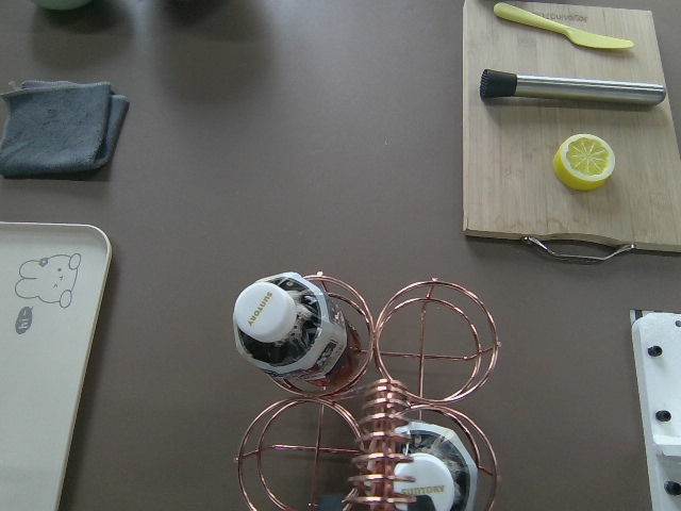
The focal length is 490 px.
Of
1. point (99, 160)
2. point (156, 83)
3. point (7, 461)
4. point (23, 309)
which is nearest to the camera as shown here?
point (7, 461)

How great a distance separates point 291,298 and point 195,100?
1.302 feet

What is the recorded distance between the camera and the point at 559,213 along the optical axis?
0.532m

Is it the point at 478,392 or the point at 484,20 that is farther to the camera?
the point at 484,20

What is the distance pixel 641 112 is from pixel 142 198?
58.8 centimetres

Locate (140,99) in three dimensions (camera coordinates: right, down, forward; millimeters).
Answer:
(-243, -193, 602)

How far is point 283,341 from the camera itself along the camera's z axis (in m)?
0.306

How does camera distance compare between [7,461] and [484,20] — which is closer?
[7,461]

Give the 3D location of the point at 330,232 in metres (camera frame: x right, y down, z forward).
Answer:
(-0.011, -0.028, 0.538)

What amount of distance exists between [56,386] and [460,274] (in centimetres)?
41.6

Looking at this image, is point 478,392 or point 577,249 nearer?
point 478,392

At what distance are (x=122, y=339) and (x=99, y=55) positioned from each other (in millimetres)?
373

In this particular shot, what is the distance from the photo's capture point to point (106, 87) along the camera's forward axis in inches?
23.46

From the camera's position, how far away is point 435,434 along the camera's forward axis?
0.361 metres

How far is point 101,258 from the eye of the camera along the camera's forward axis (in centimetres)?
52.4

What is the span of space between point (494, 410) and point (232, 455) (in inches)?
9.79

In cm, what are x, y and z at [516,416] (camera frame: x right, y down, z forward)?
(16.6, 15.0, 46.8)

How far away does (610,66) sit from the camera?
2.009ft

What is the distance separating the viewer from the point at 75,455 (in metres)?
0.456

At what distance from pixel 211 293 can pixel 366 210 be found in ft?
0.619

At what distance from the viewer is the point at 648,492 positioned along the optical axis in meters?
0.443

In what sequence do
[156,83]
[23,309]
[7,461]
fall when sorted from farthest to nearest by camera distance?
1. [156,83]
2. [23,309]
3. [7,461]

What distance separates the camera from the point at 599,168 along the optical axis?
1.730 feet
